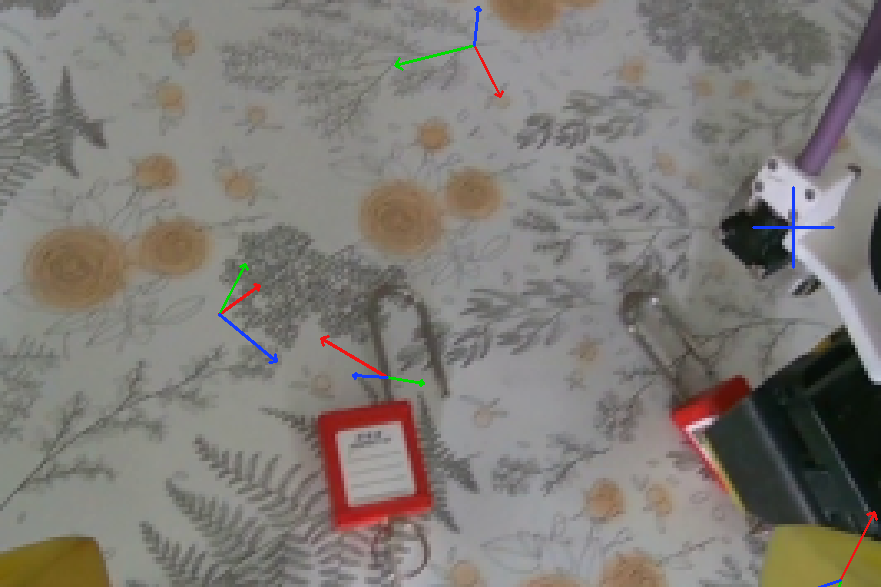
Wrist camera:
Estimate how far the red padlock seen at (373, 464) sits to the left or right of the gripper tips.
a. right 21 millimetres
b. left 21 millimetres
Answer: b. left 21 millimetres
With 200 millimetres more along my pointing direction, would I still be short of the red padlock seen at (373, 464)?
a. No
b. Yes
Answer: a. No
